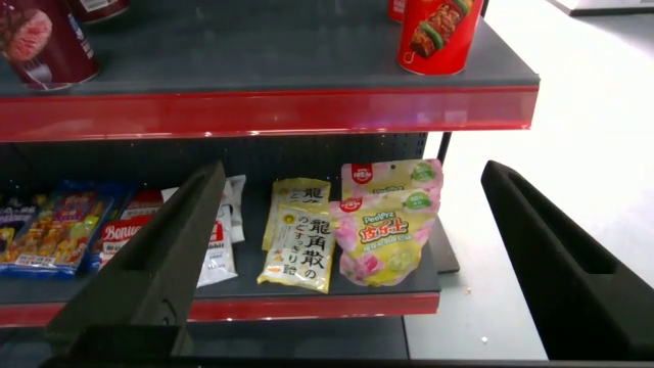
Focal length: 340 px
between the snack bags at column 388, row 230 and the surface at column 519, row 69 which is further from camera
snack bags at column 388, row 230
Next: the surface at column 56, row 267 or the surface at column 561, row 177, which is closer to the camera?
surface at column 56, row 267
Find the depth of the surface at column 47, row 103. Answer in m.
0.300
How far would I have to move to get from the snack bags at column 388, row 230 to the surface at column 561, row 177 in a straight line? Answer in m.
1.398
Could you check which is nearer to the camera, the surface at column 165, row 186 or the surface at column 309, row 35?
surface at column 309, row 35
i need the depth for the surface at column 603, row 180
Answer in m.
1.515
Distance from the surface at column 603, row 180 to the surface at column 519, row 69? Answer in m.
1.623
